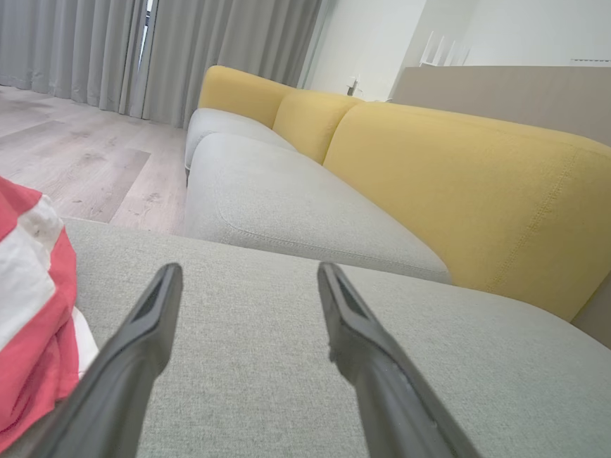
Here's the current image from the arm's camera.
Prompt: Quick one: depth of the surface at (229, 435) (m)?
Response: 0.187 m

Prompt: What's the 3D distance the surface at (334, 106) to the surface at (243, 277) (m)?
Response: 1.568 m

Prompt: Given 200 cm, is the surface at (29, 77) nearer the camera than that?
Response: no

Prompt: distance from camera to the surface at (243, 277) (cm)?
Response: 35.8 cm

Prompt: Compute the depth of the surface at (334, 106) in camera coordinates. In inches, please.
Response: 69.6 in

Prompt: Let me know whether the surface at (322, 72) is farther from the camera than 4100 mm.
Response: no

